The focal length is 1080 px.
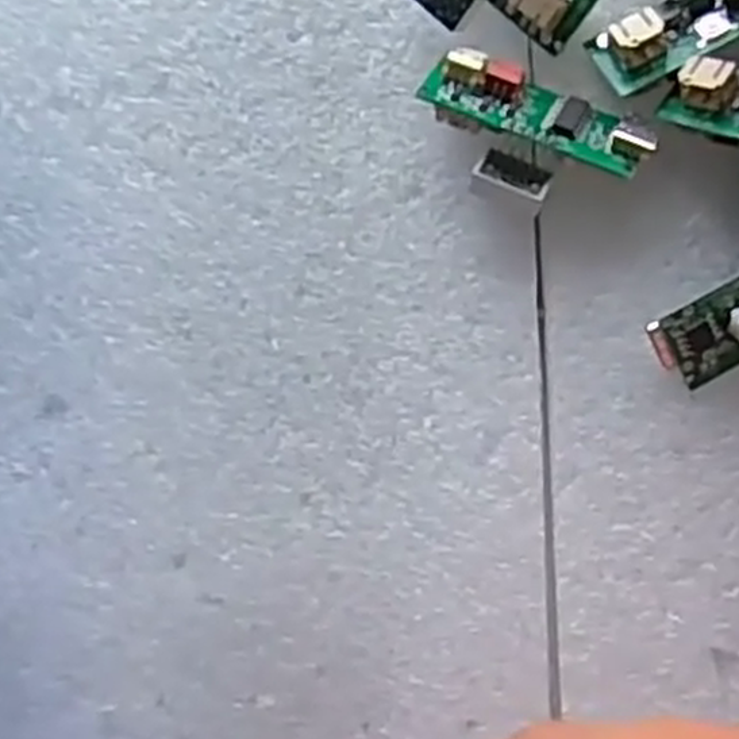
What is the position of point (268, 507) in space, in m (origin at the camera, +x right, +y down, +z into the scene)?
(-0.017, 0.023, 0.185)

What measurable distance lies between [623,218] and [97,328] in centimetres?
9.3

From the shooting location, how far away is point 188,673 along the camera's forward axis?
185mm

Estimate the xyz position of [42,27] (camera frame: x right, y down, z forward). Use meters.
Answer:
(-0.060, -0.063, 0.199)

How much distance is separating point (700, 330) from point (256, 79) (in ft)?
0.29

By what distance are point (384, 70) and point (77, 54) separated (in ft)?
0.19

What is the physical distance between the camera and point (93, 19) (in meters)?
0.20

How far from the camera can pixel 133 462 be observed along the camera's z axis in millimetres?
190

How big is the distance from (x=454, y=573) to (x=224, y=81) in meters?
0.10

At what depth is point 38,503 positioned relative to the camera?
0.631 ft

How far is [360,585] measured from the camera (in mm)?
182

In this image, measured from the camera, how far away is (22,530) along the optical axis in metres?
0.19

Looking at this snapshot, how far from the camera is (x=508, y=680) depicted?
0.578 ft

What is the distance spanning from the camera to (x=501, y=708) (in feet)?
0.58

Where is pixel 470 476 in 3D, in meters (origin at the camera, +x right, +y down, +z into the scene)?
(0.017, 0.018, 0.180)

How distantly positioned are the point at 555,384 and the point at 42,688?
10.1 centimetres

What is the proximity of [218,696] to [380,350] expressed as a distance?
63mm

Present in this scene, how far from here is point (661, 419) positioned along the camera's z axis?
0.18 metres
